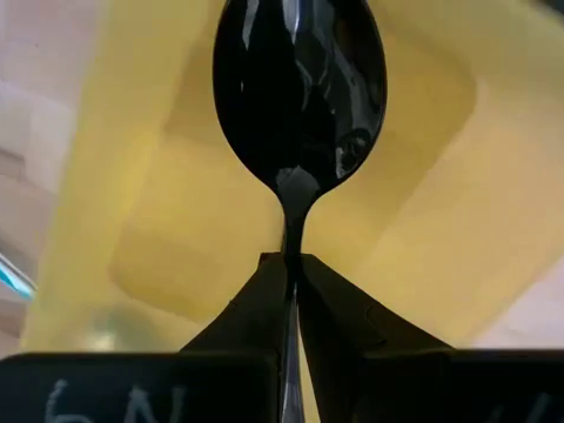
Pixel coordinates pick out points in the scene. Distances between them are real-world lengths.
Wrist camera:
line length the spot at pixel (168, 281) to the spot at pixel (48, 132): 9 cm
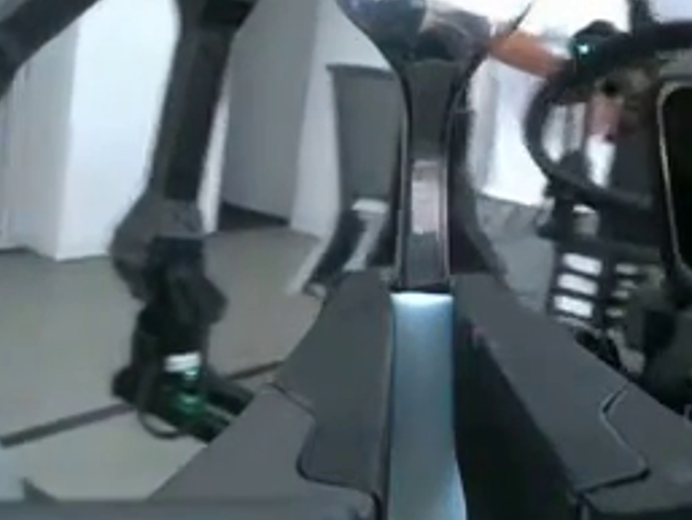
line length the spot at pixel (545, 418) to the spot at pixel (184, 303): 68 cm
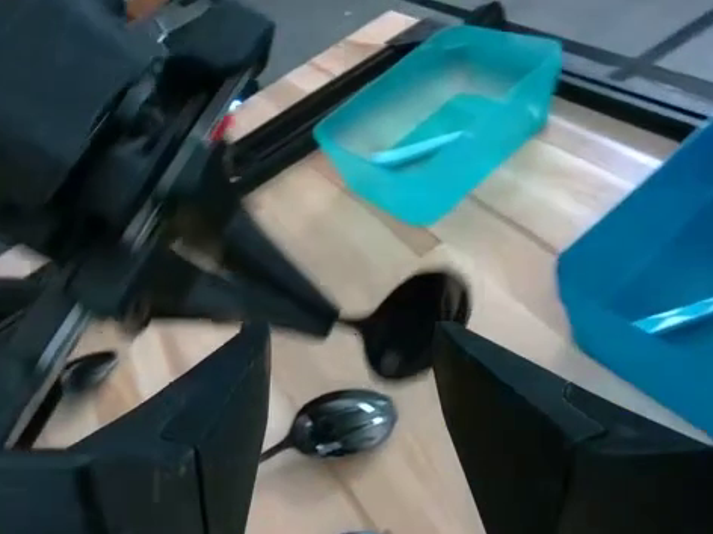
line length the spot at pixel (334, 412) to the spot at pixel (117, 110): 23 cm
